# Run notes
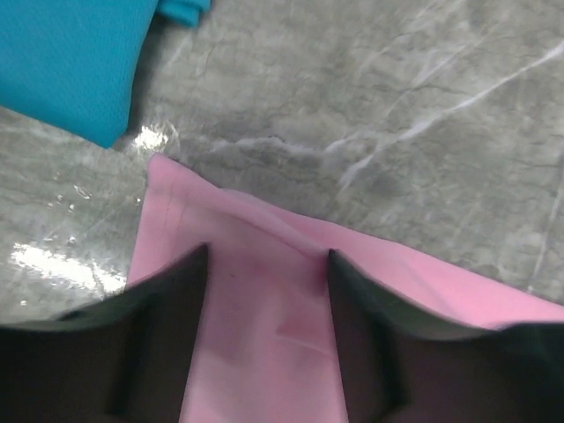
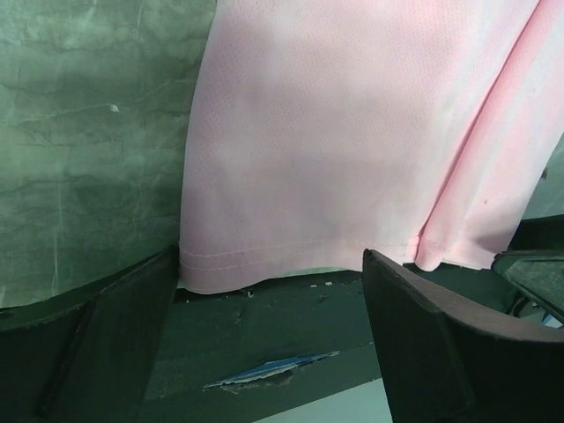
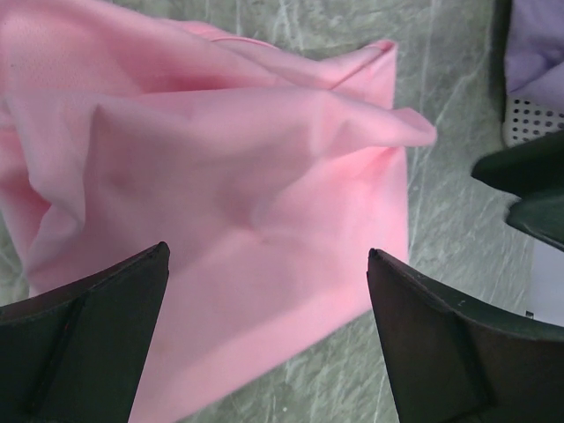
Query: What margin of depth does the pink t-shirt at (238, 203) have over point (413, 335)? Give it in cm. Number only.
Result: 8.0
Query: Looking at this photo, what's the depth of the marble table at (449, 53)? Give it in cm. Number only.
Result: 33.3
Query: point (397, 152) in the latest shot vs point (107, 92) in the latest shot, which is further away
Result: point (397, 152) in the latest shot
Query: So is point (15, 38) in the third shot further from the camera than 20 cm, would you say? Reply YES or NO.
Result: NO
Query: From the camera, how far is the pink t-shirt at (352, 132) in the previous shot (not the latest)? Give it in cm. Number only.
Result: 16.0
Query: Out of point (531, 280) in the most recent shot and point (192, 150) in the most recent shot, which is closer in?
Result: point (192, 150) in the most recent shot
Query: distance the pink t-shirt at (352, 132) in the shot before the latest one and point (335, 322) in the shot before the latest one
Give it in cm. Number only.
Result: 13.0
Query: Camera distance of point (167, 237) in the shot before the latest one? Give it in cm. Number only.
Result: 14.5
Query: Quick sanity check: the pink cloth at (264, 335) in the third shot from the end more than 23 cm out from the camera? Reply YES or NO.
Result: NO
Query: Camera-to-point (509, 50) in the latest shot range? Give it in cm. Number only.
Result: 36.6
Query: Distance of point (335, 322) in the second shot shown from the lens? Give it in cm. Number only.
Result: 22.9
